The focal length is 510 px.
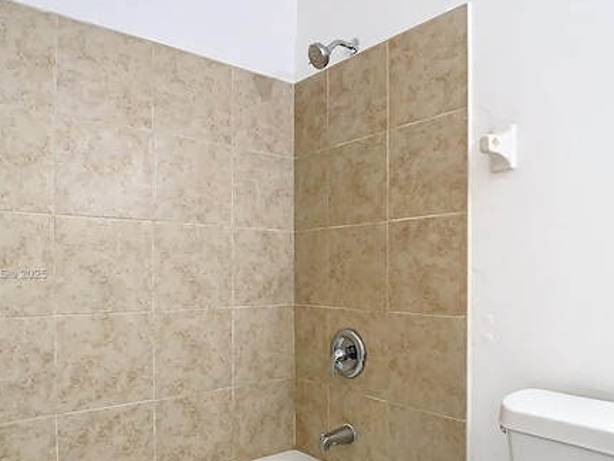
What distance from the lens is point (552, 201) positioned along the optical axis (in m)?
1.23

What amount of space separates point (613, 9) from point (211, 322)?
1443 mm

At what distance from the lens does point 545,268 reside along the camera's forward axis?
1.23 m

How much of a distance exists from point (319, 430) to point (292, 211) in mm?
844

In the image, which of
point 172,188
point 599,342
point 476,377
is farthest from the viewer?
point 172,188

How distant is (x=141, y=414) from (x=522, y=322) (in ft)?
3.92

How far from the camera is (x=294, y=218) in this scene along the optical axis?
6.59 ft

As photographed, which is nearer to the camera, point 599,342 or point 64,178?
point 599,342

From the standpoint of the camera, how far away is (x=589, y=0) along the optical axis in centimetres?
120

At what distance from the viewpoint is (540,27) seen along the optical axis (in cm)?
129

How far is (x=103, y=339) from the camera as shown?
156 centimetres

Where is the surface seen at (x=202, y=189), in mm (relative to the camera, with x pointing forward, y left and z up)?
(1789, 361, 136)

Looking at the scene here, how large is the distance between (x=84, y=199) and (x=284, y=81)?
894 mm

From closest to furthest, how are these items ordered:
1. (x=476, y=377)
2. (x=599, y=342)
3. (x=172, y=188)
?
(x=599, y=342) < (x=476, y=377) < (x=172, y=188)

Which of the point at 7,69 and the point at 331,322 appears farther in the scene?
the point at 331,322

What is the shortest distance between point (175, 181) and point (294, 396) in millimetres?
937

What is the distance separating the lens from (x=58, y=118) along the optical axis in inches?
60.5

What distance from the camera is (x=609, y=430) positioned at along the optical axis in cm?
89

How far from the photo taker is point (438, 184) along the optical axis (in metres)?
1.47

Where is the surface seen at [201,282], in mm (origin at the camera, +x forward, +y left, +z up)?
(1764, 367, -183)

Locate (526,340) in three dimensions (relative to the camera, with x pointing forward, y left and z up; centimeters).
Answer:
(125, -56, -28)

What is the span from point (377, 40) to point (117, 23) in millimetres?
824

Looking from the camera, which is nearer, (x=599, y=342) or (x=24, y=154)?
(x=599, y=342)
